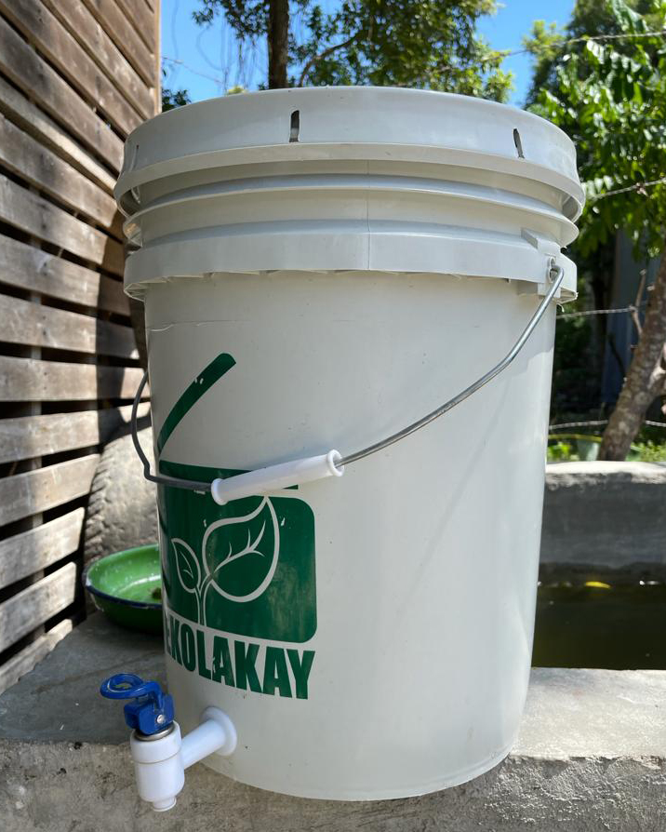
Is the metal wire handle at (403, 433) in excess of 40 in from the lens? nope
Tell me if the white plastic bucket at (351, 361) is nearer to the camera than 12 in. nope
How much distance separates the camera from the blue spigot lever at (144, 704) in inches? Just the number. 24.2
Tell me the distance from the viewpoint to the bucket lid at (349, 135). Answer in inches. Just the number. 22.7
